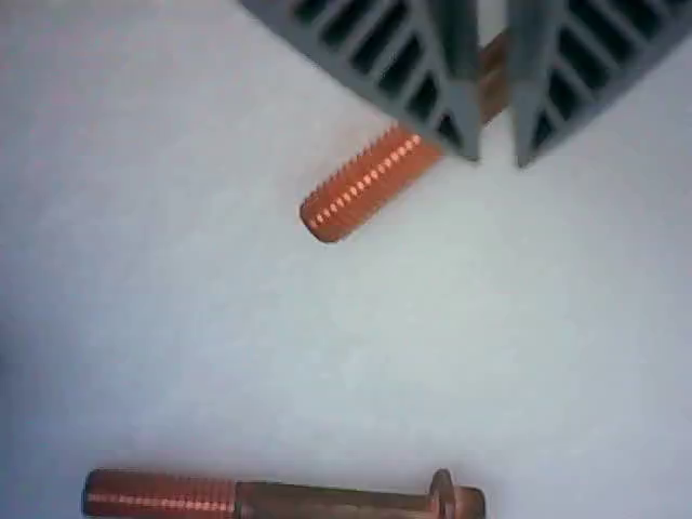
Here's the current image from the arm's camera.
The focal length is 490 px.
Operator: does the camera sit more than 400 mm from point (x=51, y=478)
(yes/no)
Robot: No.
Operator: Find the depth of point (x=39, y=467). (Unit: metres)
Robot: Approx. 0.182 m.
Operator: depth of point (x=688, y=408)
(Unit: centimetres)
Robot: Approx. 16.1 cm.
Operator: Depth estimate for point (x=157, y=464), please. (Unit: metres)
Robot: Approx. 0.179 m.
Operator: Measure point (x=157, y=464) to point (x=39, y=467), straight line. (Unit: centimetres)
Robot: Approx. 4.6 cm.
